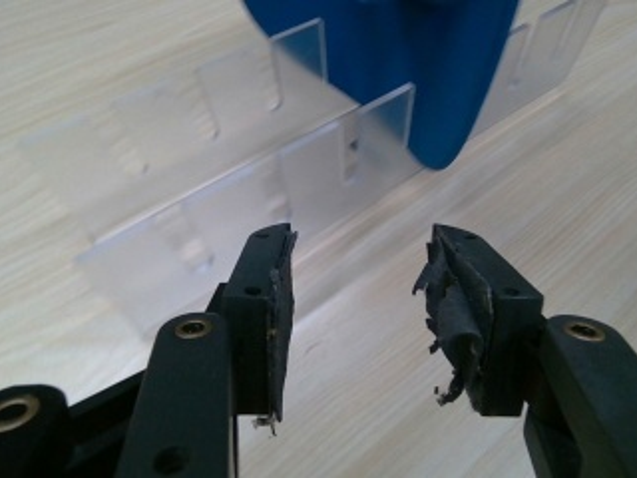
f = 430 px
Camera distance of the spot at (94, 52)? Use cm. Leave out the unit. 31.7
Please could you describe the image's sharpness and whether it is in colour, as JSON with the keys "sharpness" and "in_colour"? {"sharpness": "slightly soft", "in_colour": true}
What's the camera's distance to the spot at (116, 279)? Use cm. Leave out the unit. 15.0
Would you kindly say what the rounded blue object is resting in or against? The clear, slotted plastic panels
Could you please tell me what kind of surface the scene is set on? A pale, wood-grain surface
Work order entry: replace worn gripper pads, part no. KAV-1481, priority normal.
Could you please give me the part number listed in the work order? KAV-1481
